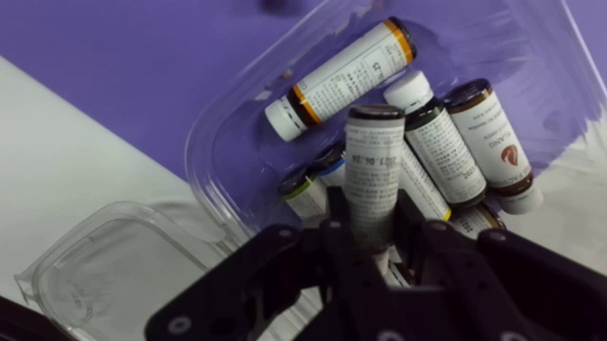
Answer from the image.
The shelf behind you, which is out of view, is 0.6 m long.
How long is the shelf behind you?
The shelf behind you is 0.6 m long.

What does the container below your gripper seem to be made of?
Clear plastic

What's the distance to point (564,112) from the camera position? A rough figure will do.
20 centimetres

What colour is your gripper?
Your gripper is black.

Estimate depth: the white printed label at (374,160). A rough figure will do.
14 centimetres

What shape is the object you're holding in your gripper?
A cylinder

